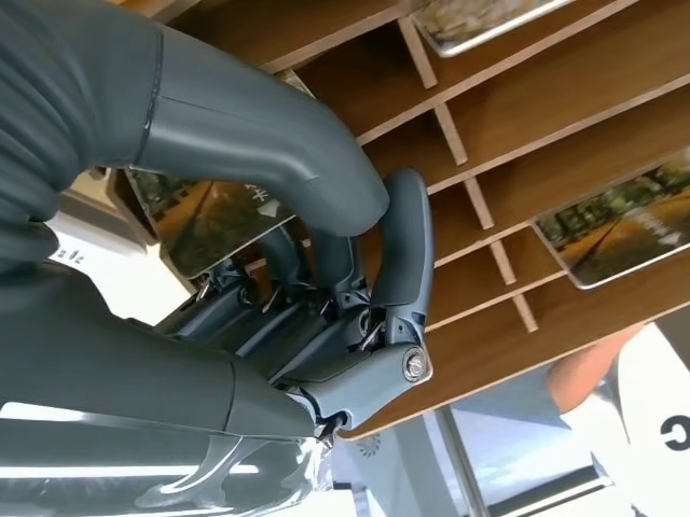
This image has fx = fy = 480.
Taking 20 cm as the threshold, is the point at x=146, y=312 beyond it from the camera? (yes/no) yes
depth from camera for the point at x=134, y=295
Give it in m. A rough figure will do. about 0.31 m
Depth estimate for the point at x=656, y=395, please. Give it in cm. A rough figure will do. about 81 cm
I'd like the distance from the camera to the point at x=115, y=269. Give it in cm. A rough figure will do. about 25 cm
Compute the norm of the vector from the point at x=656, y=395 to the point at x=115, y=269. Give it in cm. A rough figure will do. about 90 cm
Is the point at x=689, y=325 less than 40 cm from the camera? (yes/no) yes
